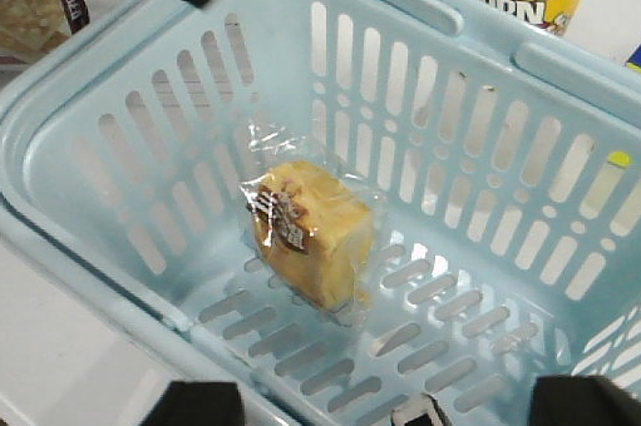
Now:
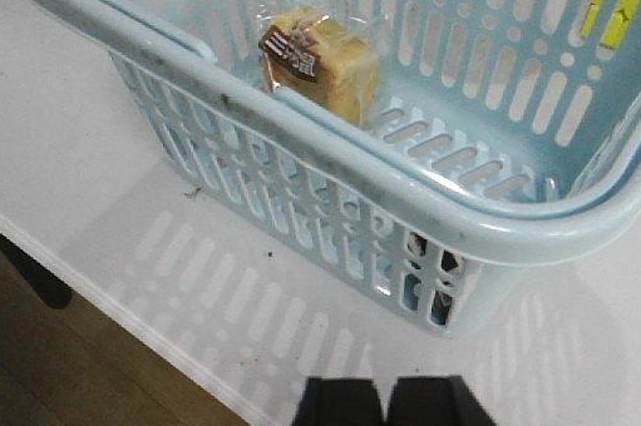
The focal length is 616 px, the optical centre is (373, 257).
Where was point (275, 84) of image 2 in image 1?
[263, 242]
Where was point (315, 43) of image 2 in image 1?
[304, 213]
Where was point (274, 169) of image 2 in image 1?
hidden
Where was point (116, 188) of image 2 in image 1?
[100, 344]
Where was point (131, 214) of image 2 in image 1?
[115, 375]
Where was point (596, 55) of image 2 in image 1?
[609, 230]
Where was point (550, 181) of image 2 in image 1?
[560, 332]
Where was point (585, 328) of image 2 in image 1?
out of view
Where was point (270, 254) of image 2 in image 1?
hidden
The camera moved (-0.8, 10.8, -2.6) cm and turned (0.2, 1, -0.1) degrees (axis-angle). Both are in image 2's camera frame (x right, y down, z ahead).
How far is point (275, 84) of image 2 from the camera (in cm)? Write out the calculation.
Match in image 1: (263, 242)
Lens distortion: small
Corrected for the turn = (263, 242) rotated by (-0.2, -1, 0.1) degrees = (252, 244)
Disparity in y = 244 - 84 = 160 px
Pixels from centre = 244 - 257 = -13 px
Depth = (focal length * move down - pixels from centre * move ahead) / disparity = (616 * 10.8 - (-13) * (-2.6)) / 160 = (6652.8 - 33.8) / 160 = 6619 / 160 = 41.4 cm
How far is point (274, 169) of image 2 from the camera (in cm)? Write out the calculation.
Match in image 1: hidden, so can't triangulate
Depth by eye: about 32.4 cm
